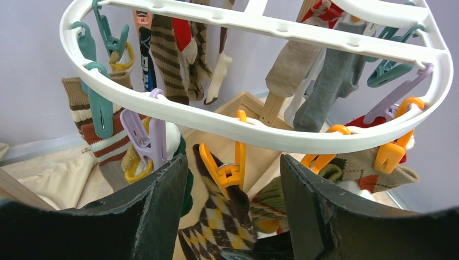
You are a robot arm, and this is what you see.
<question>How far ahead, along the approach direction, is the orange clip at (391, 151) from the gripper fingers? Answer in a sentence.</question>
<answer>I'd say 0.018 m.</answer>
<question>How far ahead, along the approach direction, is the lilac clip at (408, 86) from the gripper fingers? Answer in a sentence.</question>
<answer>I'd say 0.072 m.</answer>
<question>How far ahead, along the approach direction, is the teal clip at (115, 44) from the gripper fingers? Answer in a sentence.</question>
<answer>I'd say 0.159 m.</answer>
